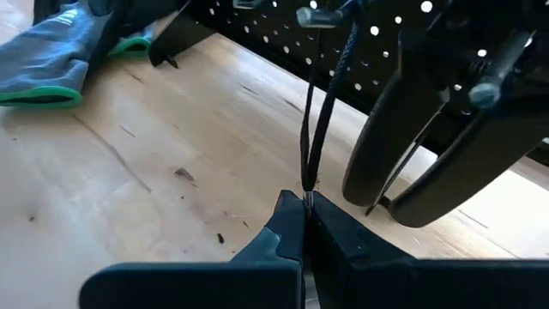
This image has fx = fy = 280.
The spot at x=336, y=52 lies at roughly 21.6 centimetres from the camera.
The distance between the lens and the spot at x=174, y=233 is 18.7 centimetres.
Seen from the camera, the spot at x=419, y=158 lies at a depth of 22.9 centimetres.
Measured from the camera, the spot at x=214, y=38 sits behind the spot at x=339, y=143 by 8.4 centimetres.
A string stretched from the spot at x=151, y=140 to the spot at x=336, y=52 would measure 16.7 centimetres.
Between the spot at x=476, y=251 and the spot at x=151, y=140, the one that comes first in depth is the spot at x=476, y=251.
